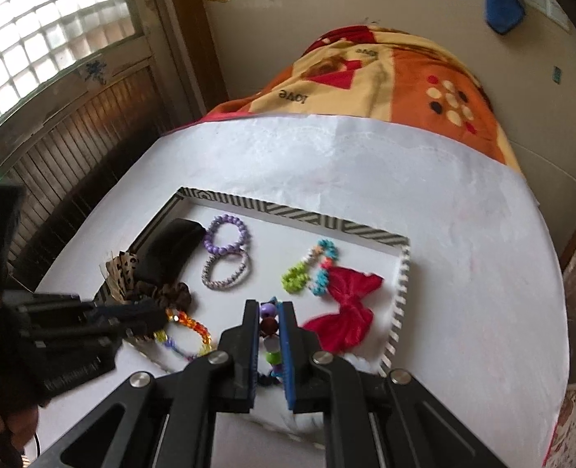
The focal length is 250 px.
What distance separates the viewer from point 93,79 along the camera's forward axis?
0.365 meters

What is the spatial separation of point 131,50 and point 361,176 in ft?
2.076

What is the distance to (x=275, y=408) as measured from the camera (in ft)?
0.630

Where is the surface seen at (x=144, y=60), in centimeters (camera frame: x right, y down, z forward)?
(-36.6, -47.1, 47.1)

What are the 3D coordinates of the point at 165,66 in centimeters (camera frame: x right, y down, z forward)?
(-33.8, -49.1, 54.8)

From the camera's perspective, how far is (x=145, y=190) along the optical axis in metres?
0.419

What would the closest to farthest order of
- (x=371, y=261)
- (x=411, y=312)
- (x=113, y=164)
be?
(x=411, y=312)
(x=371, y=261)
(x=113, y=164)

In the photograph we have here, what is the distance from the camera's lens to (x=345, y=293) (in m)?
0.247

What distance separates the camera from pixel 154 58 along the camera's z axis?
499 mm

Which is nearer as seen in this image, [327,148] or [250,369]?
[250,369]

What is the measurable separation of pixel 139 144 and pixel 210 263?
506 mm

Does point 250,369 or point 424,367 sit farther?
point 424,367

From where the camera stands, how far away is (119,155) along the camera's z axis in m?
0.532

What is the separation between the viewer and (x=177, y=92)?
631mm

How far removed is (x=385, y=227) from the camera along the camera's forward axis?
31.5cm

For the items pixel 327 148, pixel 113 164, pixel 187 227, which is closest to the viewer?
pixel 187 227

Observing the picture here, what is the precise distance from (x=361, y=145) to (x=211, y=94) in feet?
1.995

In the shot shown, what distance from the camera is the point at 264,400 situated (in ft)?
0.647

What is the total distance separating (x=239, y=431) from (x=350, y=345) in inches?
5.15

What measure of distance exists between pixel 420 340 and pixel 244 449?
0.203 m

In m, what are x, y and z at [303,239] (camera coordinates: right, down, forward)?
(0.019, 0.007, 0.314)

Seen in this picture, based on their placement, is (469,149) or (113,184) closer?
(469,149)

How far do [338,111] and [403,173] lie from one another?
5.92 inches
